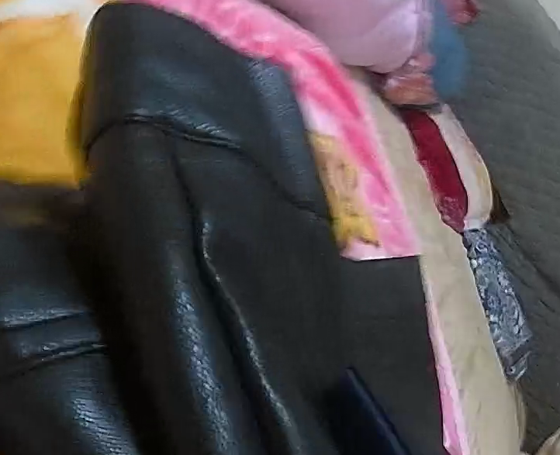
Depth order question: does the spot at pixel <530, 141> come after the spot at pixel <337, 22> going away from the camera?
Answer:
Yes
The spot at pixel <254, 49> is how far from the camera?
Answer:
Approximately 21.1 in.
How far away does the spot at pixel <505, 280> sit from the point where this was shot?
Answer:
The depth is 47.6 in.
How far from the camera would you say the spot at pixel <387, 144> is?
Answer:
37.2 in.
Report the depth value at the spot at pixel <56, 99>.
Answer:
The spot at pixel <56, 99> sits about 10.6 in away.
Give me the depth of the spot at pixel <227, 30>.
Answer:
Depth: 19.9 in.
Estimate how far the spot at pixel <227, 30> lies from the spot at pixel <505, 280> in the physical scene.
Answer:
roughly 41.0 in
